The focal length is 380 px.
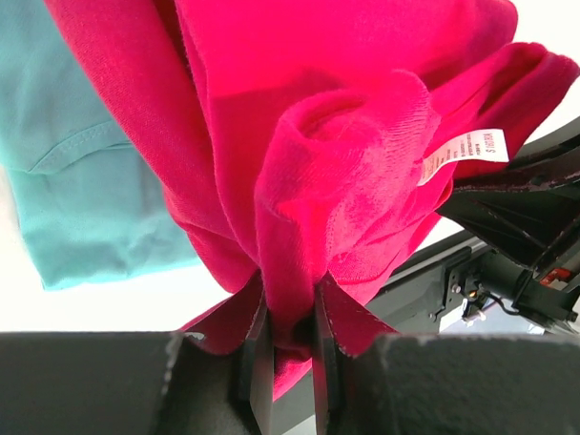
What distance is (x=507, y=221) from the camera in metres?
0.218

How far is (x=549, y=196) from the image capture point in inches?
7.52

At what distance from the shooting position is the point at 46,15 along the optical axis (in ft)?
0.689

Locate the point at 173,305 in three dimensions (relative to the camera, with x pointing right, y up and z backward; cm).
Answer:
(-9.9, -7.5, -31.4)

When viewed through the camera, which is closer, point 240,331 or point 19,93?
point 240,331

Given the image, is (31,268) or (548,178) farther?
(31,268)

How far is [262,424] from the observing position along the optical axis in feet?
0.253

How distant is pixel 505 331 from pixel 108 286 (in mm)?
701

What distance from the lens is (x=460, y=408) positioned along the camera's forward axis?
0.028m

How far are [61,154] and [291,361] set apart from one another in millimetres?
203

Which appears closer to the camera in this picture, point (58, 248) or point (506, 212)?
point (506, 212)

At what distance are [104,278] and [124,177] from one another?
0.077 m

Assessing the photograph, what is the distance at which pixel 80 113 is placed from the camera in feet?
0.762

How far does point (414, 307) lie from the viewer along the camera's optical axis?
19.97 inches

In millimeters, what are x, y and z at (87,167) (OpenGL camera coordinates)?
(-133, 33, -244)

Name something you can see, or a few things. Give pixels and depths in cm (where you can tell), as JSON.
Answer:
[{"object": "folded teal t-shirt", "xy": [67, 177], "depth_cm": 24.0}, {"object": "cloth", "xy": [324, 131]}]

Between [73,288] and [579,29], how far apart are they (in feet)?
2.351

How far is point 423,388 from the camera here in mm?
29
